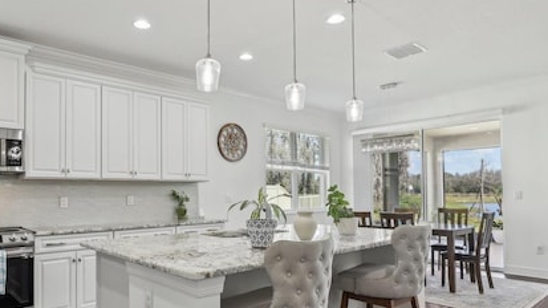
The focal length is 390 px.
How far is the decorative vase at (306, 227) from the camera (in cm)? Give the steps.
Edges: (305, 211), (305, 240)
Real size ~ 17.2 cm
Apparent size = 240 - 211 = 29 px
Distance = focal length * real size / apparent size = 390 * 17.2 / 29 = 231.3 cm
